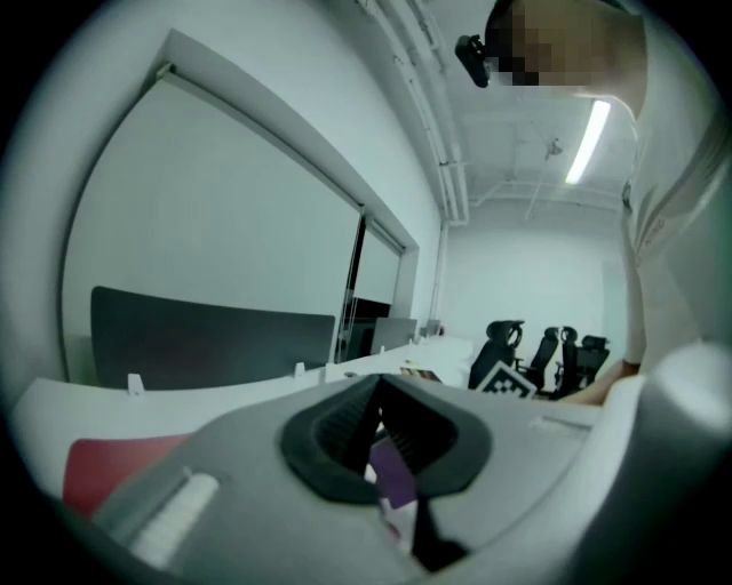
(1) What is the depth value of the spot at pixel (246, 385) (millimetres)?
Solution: around 440 millimetres
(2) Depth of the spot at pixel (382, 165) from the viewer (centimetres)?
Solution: around 107.4 centimetres
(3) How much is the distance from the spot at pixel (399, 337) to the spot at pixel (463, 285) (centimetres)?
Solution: around 201.0 centimetres
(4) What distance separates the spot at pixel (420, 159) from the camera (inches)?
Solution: around 69.3 inches
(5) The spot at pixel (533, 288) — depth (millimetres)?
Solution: around 2245 millimetres
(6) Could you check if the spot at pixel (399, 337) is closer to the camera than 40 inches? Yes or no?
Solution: no
